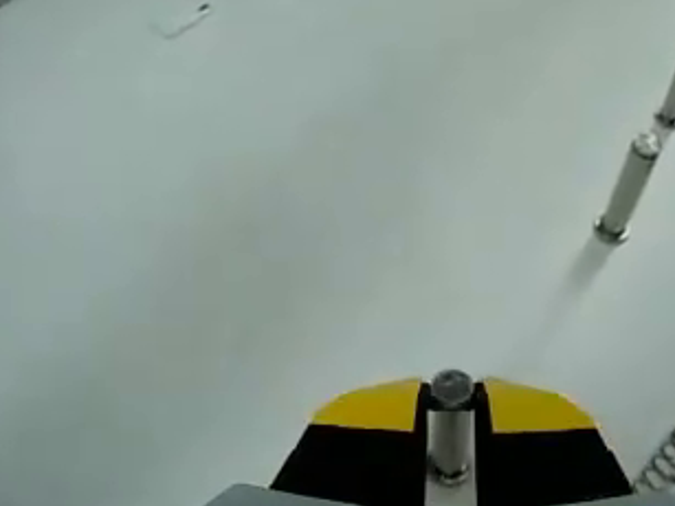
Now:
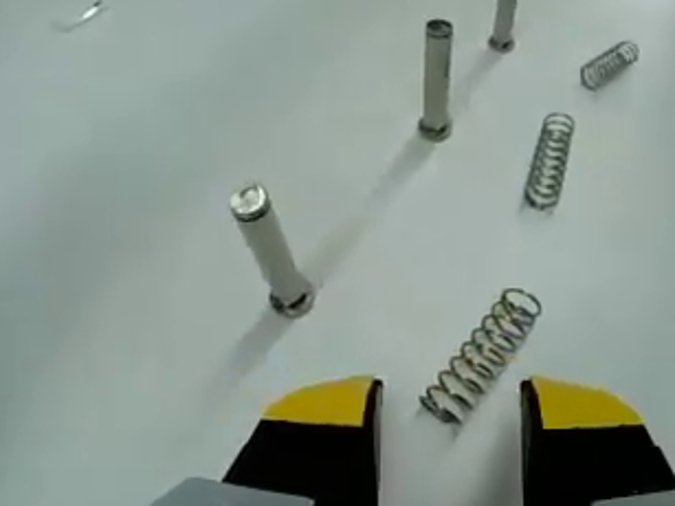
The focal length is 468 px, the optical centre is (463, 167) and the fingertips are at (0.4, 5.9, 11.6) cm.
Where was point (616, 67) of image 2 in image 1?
out of view
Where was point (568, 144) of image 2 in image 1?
out of view
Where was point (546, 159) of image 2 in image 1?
out of view
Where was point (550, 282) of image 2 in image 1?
out of view
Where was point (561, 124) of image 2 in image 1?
out of view
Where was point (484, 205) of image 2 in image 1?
[657, 326]
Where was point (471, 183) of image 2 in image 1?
[644, 298]
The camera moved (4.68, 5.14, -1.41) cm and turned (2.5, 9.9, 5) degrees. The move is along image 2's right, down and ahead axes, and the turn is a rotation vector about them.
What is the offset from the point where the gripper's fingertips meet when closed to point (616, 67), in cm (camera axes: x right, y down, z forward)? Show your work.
In image 1: out of view, so can't triangulate
Depth ≈ 27.1 cm
Right of the camera ≈ 9.4 cm
Down from the camera ≈ -6.2 cm
From the fingertips = (right, down, depth) - fingertips = (9.4, -6.2, 27.1) - (0.4, 5.9, 11.6) = (9.0, -12.1, 15.5) cm
Between the fingers? no
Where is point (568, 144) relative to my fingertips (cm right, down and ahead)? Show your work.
In image 1: out of view, so can't triangulate
Depth ≈ 21.6 cm
Right of the camera = (x - centre x) · depth / focal length = (568 - 463) · 21.6 / 468 = 4.8 cm
Down from the camera = (y - centre y) · depth / focal length = (144 - 167) · 21.6 / 468 = -1.1 cm
From the fingertips = (right, down, depth) - fingertips = (4.8, -1.1, 21.6) - (0.4, 5.9, 11.6) = (4.4, -7.0, 10.0) cm
Between the fingers? no
